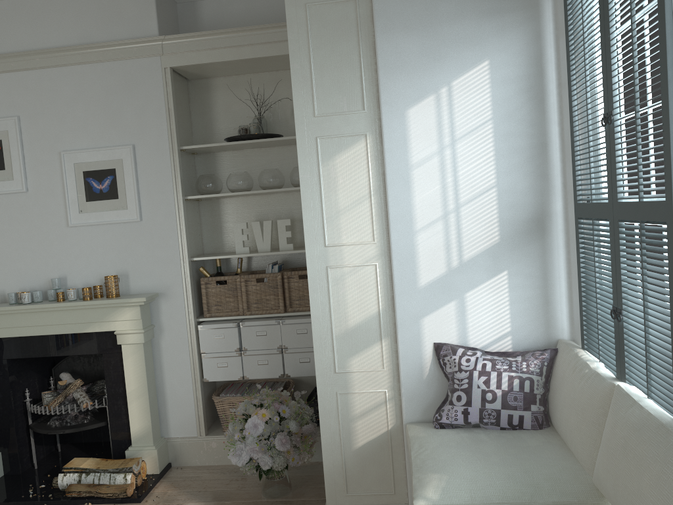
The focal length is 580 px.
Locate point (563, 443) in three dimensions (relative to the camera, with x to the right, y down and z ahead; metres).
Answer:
(0.89, 0.75, 2.28)

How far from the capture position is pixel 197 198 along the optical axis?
385 cm

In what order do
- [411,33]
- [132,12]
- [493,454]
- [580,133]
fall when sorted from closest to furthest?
[493,454]
[580,133]
[411,33]
[132,12]

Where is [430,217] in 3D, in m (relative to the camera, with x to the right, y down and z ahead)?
(0.43, -0.16, 2.66)

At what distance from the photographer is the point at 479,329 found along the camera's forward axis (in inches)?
105

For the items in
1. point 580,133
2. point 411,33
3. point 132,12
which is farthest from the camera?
point 132,12

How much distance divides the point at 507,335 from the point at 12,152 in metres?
3.34

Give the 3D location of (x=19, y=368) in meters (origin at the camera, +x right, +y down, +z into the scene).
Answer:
(-2.17, 0.80, 3.99)

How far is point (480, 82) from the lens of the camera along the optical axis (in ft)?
8.52

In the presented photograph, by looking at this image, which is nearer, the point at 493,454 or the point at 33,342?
the point at 493,454

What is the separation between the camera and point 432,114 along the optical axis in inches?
103

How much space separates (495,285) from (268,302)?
1688mm

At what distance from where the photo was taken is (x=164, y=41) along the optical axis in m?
3.71

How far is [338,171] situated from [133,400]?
7.06 feet

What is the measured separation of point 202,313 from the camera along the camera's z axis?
4.07 meters

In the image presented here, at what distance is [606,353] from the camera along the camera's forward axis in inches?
85.7

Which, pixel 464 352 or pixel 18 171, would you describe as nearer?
pixel 464 352

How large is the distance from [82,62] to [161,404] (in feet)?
7.54

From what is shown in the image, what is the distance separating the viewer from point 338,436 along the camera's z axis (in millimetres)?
2816

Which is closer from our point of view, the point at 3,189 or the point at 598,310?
the point at 598,310

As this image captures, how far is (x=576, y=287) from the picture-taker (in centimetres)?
256

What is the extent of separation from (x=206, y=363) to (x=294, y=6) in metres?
2.29

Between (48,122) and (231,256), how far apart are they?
1.49 metres
